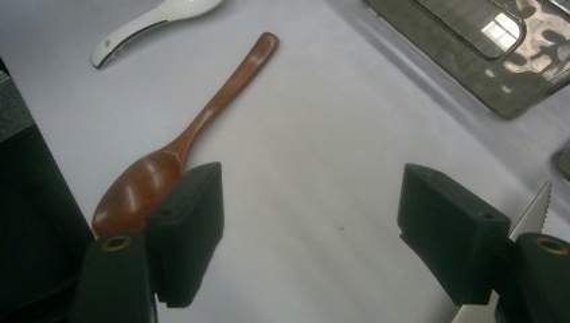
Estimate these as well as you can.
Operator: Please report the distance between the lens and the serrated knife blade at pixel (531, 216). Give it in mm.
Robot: I'd say 178 millimeters.
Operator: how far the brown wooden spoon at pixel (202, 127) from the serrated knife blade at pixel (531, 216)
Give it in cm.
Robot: It's about 21.8 centimeters.
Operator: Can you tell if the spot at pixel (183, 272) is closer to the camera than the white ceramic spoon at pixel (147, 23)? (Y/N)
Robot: Y
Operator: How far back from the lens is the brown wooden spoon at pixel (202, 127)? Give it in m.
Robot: I'd estimate 0.203 meters.
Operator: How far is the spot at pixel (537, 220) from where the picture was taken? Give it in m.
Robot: Approximately 0.178 meters.
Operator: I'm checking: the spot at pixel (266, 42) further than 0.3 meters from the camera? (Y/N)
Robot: N
